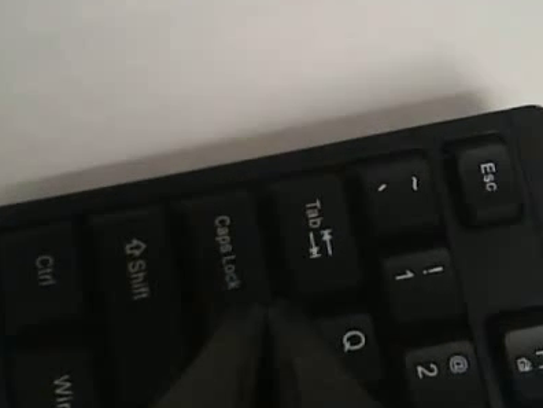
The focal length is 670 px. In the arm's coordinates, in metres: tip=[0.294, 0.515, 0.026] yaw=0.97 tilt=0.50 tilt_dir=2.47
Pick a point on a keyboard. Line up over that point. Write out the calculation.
Keyboard: at (432, 246)
Spot straight below the gripper: (254, 367)
Error right in the image ≈ 0.035 m
Error up in the image ≈ 0.027 m
Image right, in the arm's axes = (cos(yaw), sin(yaw)) = (cos(0.97), sin(0.97)) = (0.565, 0.825)
Image up, in the arm's axes = (-sin(yaw), cos(yaw)) = (-0.825, 0.565)
Move = error right · image right + error up · image up = 0.035 · (0.565, 0.825) + 0.027 · (-0.825, 0.565) = (-0.002, 0.044) m
Goal = tip + move = (0.294, 0.515) + (-0.002, 0.044) = (0.292, 0.559) m
Length of the move = √((-0.002)² + 0.044²) = 0.044 m
Lined up to begin with (within 0.02 m)? 0.044 ≥ 0.02, so no
